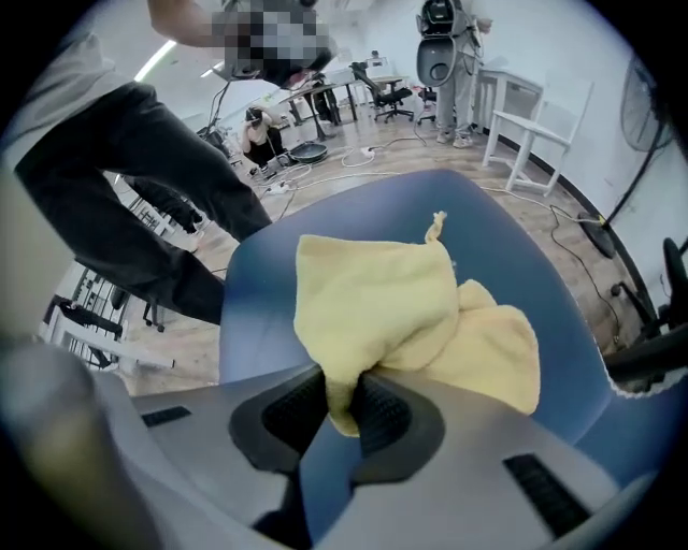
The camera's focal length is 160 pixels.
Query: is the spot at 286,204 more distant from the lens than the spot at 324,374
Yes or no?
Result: Yes.
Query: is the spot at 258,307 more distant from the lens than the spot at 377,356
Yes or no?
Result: Yes.
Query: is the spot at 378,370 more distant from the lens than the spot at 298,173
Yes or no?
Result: No.
